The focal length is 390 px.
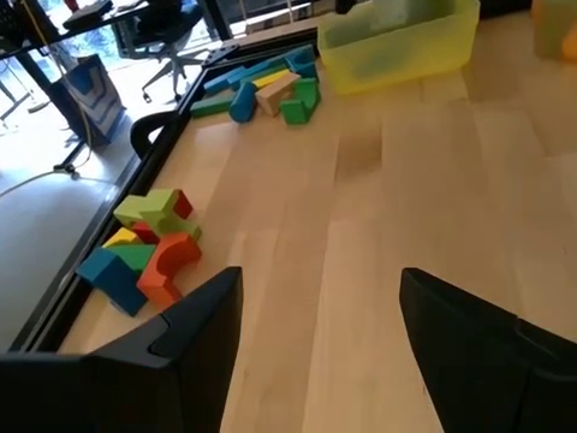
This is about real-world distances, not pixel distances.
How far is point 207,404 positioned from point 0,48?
2575mm

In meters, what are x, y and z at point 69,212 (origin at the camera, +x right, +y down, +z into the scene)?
(-1.298, -0.025, 2.250)

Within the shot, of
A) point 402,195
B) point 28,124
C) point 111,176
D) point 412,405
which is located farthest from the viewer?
point 28,124

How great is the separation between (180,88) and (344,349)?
3.09m

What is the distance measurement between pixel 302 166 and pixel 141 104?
3012mm

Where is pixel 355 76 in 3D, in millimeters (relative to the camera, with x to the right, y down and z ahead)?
(84, -177, 494)

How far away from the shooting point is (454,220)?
0.32 m

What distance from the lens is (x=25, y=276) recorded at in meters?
1.93

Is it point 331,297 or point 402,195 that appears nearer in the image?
point 331,297

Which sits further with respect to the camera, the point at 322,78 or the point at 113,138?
the point at 113,138

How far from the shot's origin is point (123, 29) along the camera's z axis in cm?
271.0

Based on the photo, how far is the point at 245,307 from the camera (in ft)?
1.05

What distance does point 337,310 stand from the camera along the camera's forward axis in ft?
0.97

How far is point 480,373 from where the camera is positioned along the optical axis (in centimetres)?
7.0

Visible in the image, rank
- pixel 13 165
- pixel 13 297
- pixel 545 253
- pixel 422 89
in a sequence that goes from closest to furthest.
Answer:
pixel 545 253 → pixel 422 89 → pixel 13 297 → pixel 13 165

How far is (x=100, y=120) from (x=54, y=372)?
3.07 metres

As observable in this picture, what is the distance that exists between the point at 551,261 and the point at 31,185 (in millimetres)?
3067

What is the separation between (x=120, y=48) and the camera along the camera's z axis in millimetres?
2819

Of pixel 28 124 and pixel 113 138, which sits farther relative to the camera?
pixel 28 124

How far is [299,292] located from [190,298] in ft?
0.79

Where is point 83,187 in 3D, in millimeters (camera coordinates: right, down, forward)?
(-1299, -187, 2416)

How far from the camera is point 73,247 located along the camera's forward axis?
1990 mm

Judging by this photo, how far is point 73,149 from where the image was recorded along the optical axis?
9.107ft
